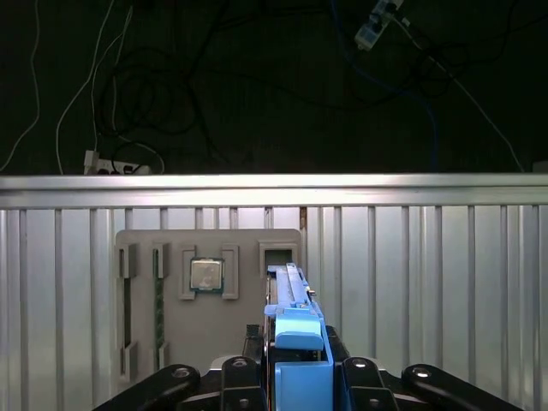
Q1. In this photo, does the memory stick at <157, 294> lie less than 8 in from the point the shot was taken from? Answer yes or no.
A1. no

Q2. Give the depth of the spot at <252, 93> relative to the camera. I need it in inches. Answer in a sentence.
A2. Looking through the camera, the spot at <252, 93> is about 47.4 in away.

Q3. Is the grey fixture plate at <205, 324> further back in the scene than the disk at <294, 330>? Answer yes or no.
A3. yes

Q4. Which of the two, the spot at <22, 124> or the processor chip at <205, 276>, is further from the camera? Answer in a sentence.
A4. Of the spot at <22, 124> and the processor chip at <205, 276>, the one farther from the camera is the spot at <22, 124>.

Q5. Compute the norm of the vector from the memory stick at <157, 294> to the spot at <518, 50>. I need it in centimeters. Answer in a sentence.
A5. The distance from the memory stick at <157, 294> to the spot at <518, 50> is 149.9 cm.

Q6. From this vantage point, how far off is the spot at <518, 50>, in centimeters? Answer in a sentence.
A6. Seen from the camera, the spot at <518, 50> lies at a depth of 122.8 cm.

